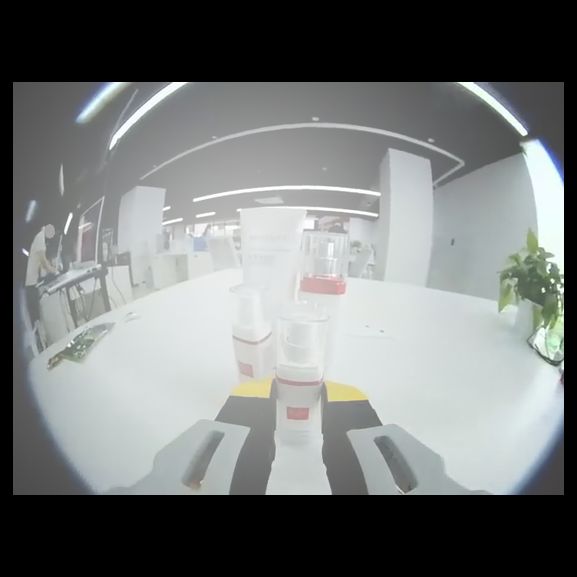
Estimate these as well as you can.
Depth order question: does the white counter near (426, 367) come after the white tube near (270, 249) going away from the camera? Yes.
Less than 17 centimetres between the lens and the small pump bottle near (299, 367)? Yes.
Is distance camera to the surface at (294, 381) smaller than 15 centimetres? Yes.
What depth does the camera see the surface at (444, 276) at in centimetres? Around 234.5 centimetres.
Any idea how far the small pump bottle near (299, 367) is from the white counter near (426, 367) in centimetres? Around 24.9 centimetres.
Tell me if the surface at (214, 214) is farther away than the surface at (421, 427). Yes.
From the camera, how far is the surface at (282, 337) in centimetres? Around 9.4 centimetres.
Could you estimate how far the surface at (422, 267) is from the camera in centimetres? Around 220.9 centimetres.
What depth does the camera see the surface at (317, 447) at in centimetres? Around 12.0 centimetres.
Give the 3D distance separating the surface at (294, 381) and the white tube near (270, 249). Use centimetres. Around 10.3 centimetres.
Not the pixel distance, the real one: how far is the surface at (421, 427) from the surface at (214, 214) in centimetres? Around 602.5 centimetres.
